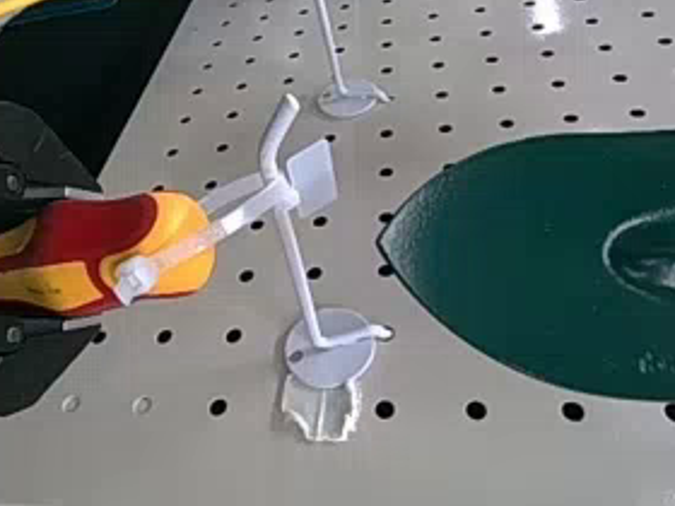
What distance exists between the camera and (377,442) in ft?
0.548

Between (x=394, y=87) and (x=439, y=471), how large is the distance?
205 millimetres

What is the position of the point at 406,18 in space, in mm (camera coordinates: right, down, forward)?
(44, -151, 339)

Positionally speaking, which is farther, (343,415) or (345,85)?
(345,85)

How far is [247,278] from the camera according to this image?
0.221 meters

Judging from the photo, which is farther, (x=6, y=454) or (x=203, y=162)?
(x=203, y=162)

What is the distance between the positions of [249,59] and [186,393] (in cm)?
23.2

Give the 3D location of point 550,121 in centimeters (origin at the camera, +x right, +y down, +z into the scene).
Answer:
(10.1, -6.3, 25.3)

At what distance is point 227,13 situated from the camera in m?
0.385

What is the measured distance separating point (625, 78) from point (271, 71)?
7.65 inches

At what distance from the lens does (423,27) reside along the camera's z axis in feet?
1.077

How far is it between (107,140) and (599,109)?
0.274 m

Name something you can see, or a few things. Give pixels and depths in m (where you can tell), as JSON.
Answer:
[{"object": "thin white metal hook", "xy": [302, 278], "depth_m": 0.160}, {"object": "pale plastic strap", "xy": [179, 249]}]

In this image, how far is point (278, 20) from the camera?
0.364 m

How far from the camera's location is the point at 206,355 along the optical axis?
19.7 centimetres

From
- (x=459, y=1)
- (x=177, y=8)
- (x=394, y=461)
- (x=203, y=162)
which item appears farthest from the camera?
(x=177, y=8)

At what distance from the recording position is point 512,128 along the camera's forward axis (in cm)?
25.4

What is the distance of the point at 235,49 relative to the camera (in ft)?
1.141
